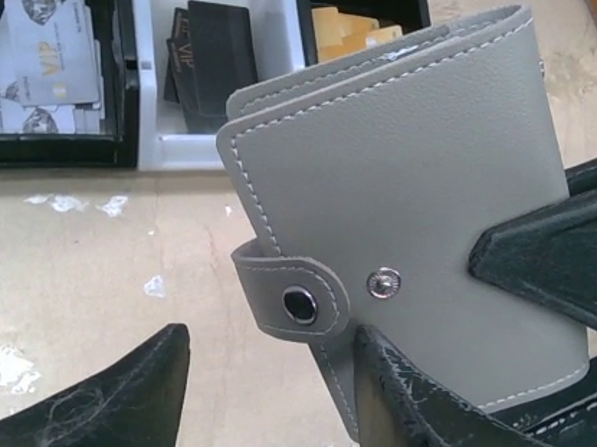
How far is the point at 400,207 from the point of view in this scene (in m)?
0.13

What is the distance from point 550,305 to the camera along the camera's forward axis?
0.14 metres

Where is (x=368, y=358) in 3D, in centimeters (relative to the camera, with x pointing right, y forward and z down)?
(1.6, 12.5, 3.0)

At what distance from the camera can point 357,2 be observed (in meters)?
0.53

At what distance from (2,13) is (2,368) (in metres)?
0.26

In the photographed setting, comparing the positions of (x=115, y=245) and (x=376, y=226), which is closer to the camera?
(x=376, y=226)

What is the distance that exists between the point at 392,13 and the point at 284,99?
41.7 centimetres

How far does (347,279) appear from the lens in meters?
0.14

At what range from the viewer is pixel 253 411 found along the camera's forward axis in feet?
1.41

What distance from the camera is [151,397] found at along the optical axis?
0.10 metres

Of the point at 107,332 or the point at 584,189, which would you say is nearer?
the point at 584,189

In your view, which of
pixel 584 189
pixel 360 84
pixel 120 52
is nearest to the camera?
pixel 360 84

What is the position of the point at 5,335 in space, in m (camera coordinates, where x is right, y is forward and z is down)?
(-0.202, 0.382, 0.077)

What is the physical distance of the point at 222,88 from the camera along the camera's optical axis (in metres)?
0.46

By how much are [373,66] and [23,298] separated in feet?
1.15

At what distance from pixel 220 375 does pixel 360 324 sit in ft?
1.00

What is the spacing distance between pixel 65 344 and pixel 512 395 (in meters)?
0.33

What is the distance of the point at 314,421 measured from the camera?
17.46 inches

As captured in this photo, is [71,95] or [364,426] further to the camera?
[71,95]

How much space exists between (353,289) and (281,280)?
0.060 feet

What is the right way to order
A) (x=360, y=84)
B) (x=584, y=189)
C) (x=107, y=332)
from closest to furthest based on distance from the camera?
(x=360, y=84) < (x=584, y=189) < (x=107, y=332)

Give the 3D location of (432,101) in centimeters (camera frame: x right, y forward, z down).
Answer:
(2.9, 12.2, -2.7)

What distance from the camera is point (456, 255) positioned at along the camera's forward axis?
139 mm
